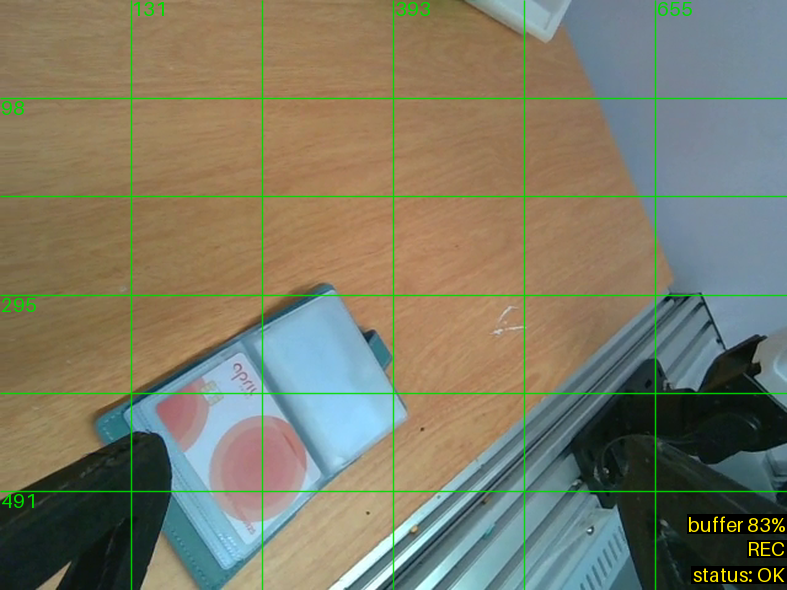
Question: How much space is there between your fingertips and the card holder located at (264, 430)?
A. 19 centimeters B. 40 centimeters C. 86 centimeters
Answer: A

